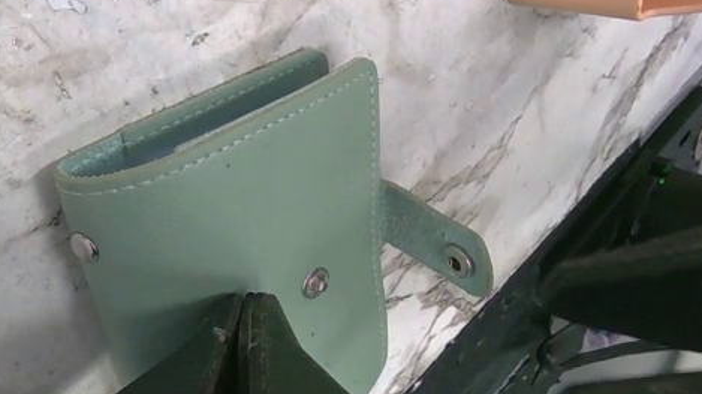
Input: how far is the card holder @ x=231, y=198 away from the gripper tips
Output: roughly 2.9 centimeters
